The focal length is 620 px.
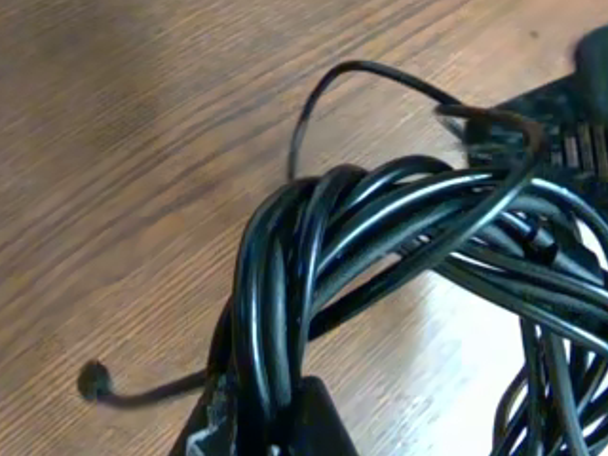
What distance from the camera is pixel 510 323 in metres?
0.308

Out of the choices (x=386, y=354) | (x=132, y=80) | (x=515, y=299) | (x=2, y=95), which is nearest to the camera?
(x=515, y=299)

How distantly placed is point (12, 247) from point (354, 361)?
145 millimetres

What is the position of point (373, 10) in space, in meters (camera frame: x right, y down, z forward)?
(0.036, -0.112, 0.314)

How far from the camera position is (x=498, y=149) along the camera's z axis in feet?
0.509

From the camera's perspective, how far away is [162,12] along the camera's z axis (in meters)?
0.266

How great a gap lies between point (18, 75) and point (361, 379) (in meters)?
0.188

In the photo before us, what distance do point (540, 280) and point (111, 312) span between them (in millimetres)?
164

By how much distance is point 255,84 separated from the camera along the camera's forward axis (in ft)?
0.909

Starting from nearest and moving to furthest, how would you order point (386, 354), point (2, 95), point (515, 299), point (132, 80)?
point (515, 299) → point (2, 95) → point (132, 80) → point (386, 354)

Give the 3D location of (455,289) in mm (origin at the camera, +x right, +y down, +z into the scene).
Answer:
(72, 29, 299)

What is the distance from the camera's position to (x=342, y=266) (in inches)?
3.88

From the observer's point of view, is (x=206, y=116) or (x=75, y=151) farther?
(x=206, y=116)

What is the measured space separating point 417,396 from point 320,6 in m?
0.189

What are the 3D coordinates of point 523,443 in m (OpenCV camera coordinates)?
(0.049, 0.048, 0.142)

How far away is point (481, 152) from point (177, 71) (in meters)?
0.152

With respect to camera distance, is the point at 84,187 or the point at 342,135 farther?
the point at 342,135

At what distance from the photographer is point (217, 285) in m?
0.252

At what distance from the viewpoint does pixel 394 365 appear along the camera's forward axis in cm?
27.7

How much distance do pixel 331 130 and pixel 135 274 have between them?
0.368 ft

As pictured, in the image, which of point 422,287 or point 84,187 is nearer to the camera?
point 84,187

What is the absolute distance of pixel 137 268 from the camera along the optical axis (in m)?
0.240

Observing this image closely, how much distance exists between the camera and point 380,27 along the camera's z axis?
1.028 ft
